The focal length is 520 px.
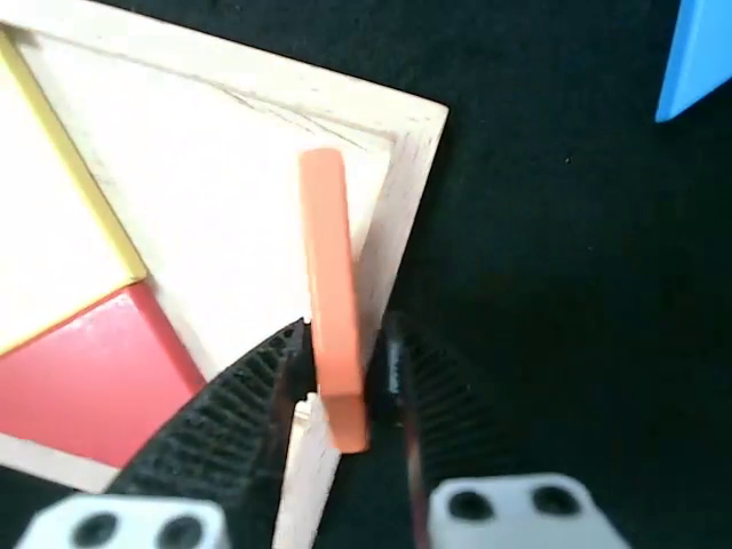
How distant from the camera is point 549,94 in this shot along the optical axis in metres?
0.126

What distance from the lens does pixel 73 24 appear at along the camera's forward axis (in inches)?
4.99

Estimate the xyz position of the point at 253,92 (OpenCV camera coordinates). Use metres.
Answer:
(-0.026, -0.043, 0.127)

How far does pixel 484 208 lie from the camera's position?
0.131 metres

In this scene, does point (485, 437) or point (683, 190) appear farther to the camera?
point (683, 190)

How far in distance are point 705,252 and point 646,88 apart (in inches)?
1.68

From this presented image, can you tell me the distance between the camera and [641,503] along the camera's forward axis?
140 mm

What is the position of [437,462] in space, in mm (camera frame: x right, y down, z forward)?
(13, 32, 85)

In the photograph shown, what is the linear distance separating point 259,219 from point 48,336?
0.063 m

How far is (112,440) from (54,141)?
0.079 meters

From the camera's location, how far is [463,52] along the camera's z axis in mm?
126

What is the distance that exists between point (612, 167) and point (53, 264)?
0.471 ft

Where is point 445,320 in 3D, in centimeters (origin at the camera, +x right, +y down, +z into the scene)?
(2.3, 1.4, 13.6)

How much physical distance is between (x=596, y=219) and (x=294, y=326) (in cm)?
7.9

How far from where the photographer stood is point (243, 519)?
0.078 m

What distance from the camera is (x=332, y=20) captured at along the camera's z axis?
12.7 cm

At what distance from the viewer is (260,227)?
135 mm

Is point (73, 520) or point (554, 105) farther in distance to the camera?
point (554, 105)

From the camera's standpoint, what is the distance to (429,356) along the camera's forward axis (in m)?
0.114

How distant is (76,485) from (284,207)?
0.315 ft
